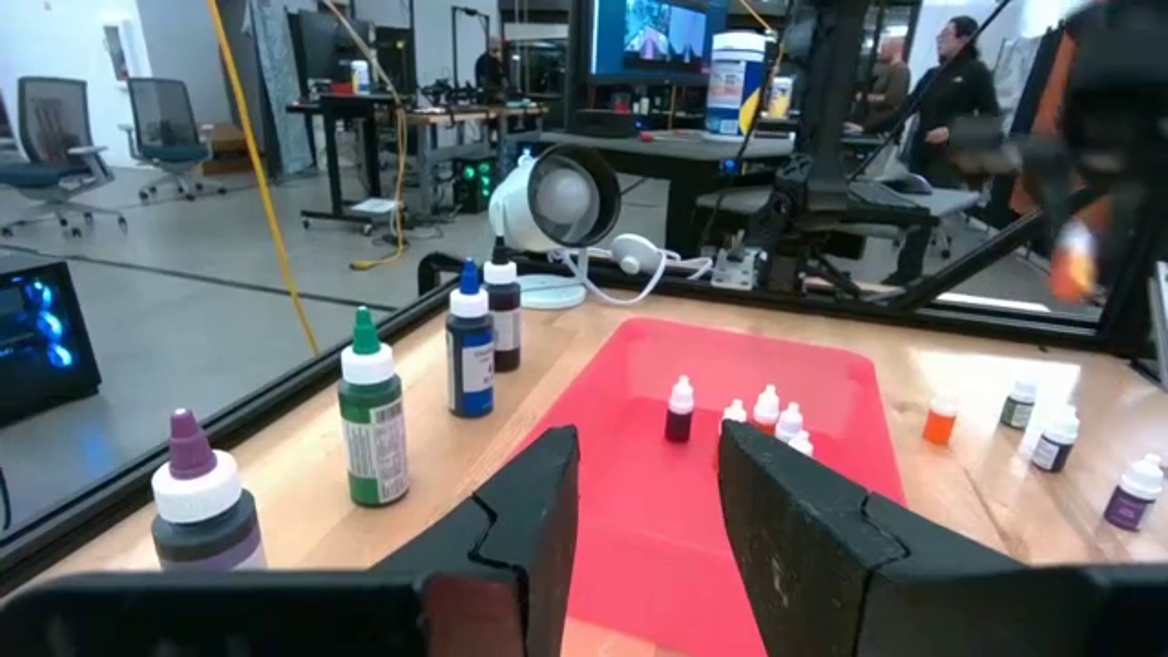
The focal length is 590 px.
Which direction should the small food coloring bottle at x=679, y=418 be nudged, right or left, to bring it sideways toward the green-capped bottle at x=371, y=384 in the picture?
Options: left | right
left
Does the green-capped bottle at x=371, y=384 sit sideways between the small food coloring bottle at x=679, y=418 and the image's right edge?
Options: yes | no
no
